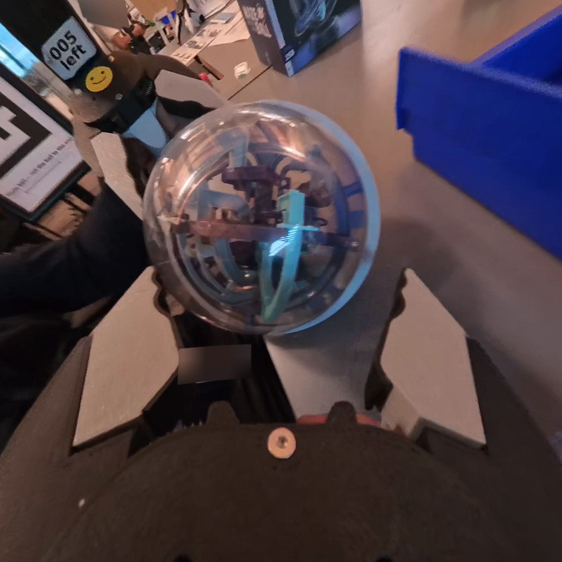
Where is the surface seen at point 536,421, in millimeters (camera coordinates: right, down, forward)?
(146, 81, 135)

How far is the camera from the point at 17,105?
0.501m

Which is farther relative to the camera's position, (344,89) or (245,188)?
(344,89)

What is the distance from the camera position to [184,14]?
3.506ft

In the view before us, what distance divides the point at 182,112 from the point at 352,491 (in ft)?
0.887

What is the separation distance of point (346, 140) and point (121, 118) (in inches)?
7.84

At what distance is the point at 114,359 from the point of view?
0.235ft

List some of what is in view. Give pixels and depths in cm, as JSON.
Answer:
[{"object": "dark printed box", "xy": [304, 30], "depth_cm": 43.1}, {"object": "maze ball", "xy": [261, 219], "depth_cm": 12.2}]

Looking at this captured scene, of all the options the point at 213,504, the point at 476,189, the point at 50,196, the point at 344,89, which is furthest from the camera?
the point at 50,196

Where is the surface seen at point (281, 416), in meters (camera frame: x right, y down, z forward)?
(0.000, 0.201, 0.348)

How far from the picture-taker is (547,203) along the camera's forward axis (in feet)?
0.483

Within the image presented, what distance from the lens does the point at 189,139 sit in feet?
0.435

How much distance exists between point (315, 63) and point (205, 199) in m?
0.516

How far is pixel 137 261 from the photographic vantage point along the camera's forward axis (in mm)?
384

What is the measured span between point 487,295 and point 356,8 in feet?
1.917

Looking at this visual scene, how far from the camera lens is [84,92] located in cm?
20.3

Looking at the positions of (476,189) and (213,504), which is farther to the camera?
(476,189)

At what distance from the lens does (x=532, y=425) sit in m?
0.057
